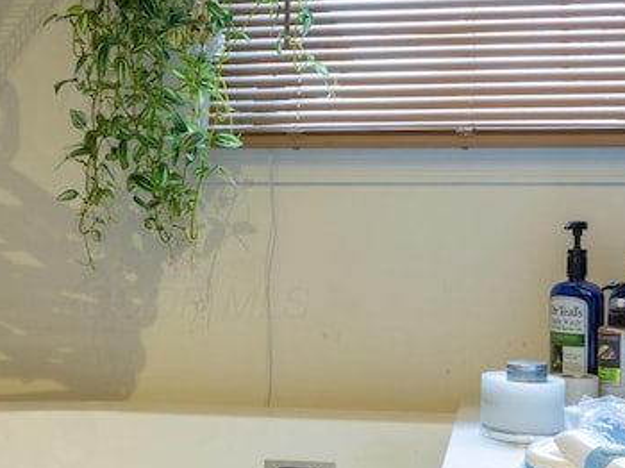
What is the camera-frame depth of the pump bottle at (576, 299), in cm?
183.1
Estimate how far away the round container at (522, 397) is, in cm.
162.0
